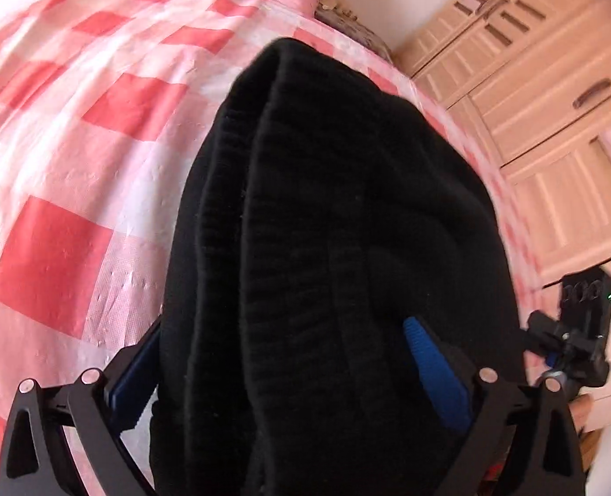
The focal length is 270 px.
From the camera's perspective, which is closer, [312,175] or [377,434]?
[377,434]

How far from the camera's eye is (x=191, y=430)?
62 mm

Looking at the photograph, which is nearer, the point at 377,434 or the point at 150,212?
the point at 377,434

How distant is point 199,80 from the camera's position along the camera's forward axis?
0.160 metres

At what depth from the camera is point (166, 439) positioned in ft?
0.224

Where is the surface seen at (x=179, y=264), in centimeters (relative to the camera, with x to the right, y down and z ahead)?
(-4.5, 0.6, 9.0)

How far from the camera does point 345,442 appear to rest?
0.211 ft

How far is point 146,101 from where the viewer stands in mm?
136

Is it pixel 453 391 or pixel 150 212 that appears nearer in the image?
pixel 453 391

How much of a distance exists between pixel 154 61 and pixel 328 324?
21.6cm

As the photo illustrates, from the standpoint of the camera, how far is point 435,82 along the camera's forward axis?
40.39 inches

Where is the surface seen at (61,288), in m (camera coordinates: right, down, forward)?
(-0.110, 0.019, 0.084)

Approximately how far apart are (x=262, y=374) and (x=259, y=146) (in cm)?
6.9

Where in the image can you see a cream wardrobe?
[557, 108]

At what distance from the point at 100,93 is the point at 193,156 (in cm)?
8.9

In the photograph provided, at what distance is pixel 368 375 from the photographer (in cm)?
7.7

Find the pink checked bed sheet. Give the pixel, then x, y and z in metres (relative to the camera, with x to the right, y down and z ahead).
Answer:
(71,130), at (-0.137, -0.070, 0.104)

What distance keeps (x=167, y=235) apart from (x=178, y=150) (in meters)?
0.053

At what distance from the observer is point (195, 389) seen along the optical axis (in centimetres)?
6.9
